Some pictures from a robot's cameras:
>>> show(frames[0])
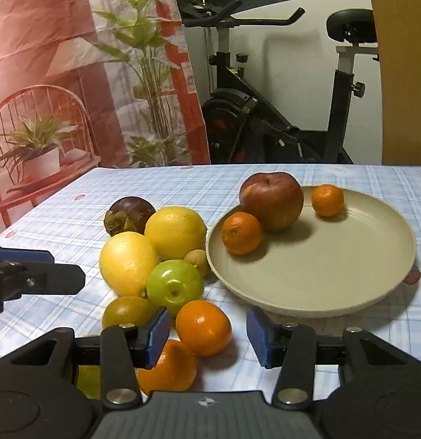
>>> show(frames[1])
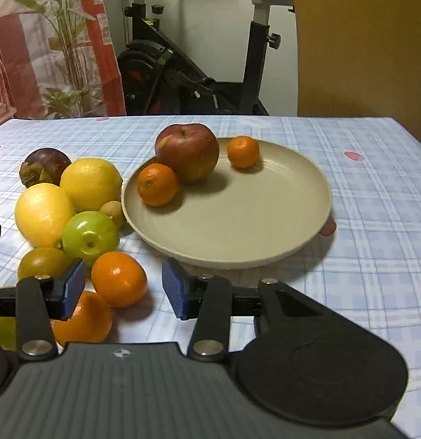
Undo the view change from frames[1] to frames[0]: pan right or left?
Right
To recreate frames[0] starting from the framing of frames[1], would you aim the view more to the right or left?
Left
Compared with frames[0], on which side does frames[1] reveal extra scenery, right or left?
Right
